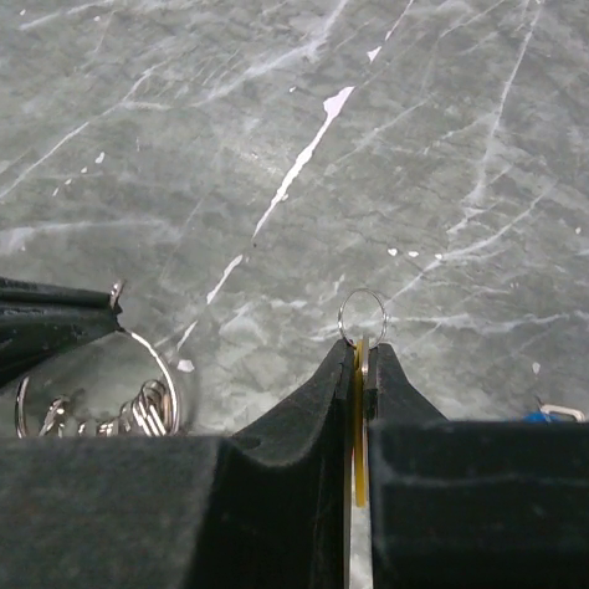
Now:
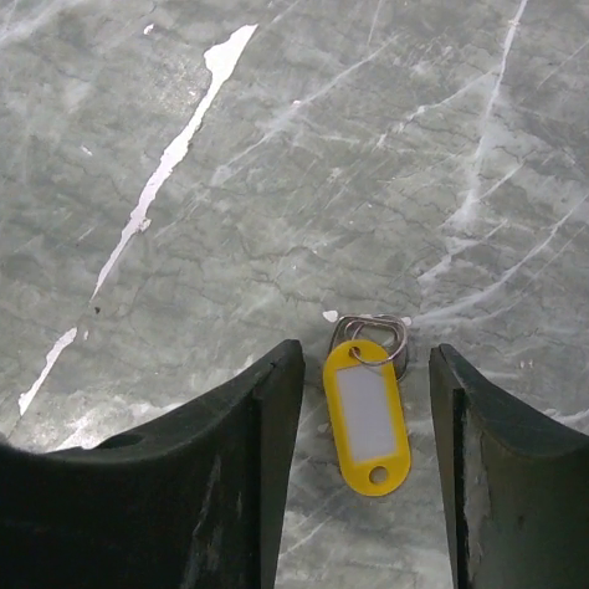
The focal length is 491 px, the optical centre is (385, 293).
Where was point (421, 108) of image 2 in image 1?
[450, 132]
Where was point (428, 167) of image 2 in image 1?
[454, 166]
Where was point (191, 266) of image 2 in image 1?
[310, 221]
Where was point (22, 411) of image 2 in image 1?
[209, 302]
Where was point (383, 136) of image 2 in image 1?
[427, 148]
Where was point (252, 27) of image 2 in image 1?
[351, 88]
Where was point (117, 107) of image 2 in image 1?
[272, 131]
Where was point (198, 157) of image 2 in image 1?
[317, 159]
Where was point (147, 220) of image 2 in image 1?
[286, 194]
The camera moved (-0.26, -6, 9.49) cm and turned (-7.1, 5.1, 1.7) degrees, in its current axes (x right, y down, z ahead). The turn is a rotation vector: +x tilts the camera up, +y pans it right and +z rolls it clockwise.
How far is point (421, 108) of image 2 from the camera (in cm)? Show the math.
Same point in image 1: (450, 132)
Lens distortion: small
Without the rotation = (450, 132) rotated by (7.1, -5.1, -1.7) degrees = (402, 62)
Parallax in y = 62 − 108 = -46 px
Pixels from centre = 62 − 293 = -231 px
Depth = (focal length × move down − pixels from centre × move ahead) ÷ parallax = (491 × (-6) − (-231) × 9.49) ÷ (-46) = (-2946 − (-2192.19)) ÷ (-46) = -753.81 ÷ (-46) = 16.4 cm
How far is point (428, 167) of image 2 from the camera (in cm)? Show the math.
Same point in image 1: (454, 166)
Lens distortion: small
Without the rotation = (454, 166) rotated by (7.1, -5.1, -1.7) degrees = (407, 98)
Parallax in y = 98 − 167 = -69 px
Pixels from centre = 98 − 293 = -195 px
Depth = (focal length × move down − pixels from centre × move ahead) ÷ parallax = (491 × (-6) − (-195) × 9.49) ÷ (-69) = (-2946 − (-1850.55)) ÷ (-69) = -1095.45 ÷ (-69) = 15.9 cm
